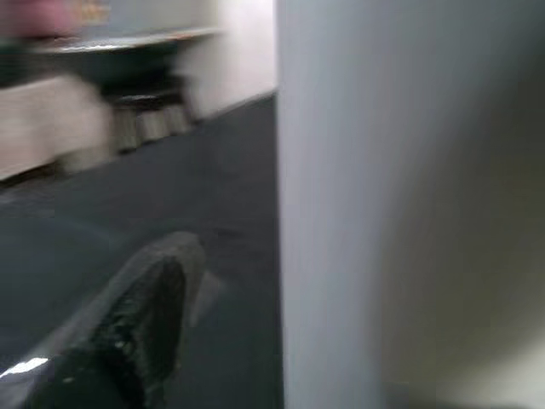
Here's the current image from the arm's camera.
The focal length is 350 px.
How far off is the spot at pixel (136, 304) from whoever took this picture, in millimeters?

Its depth is about 69 millimeters.

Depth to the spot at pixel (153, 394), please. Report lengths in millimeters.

It's about 63 millimeters away.

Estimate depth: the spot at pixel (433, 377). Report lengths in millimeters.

Around 49 millimeters.

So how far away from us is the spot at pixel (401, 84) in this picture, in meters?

Depth: 0.04 meters.

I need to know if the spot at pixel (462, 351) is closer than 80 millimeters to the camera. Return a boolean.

True

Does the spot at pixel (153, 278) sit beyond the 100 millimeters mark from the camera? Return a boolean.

False

